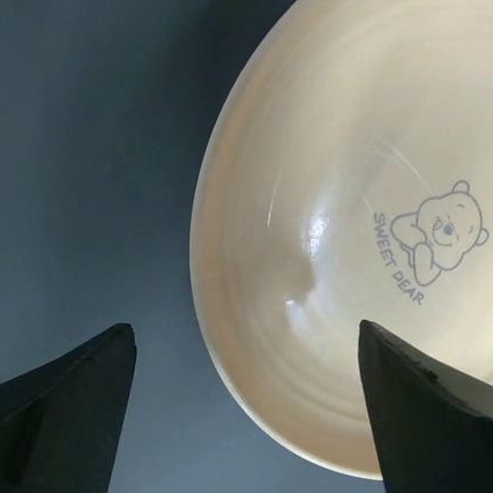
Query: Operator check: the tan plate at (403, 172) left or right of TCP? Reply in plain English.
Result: Right, judging by the image.
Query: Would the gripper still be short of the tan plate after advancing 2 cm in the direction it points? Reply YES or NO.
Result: YES.
